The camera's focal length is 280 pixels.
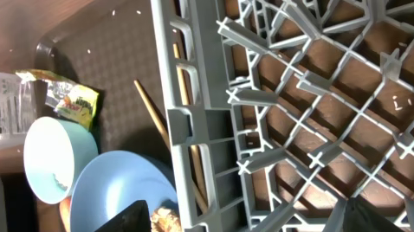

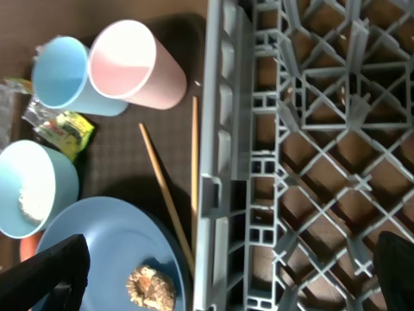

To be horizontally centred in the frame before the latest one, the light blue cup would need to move right.
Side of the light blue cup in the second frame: left.
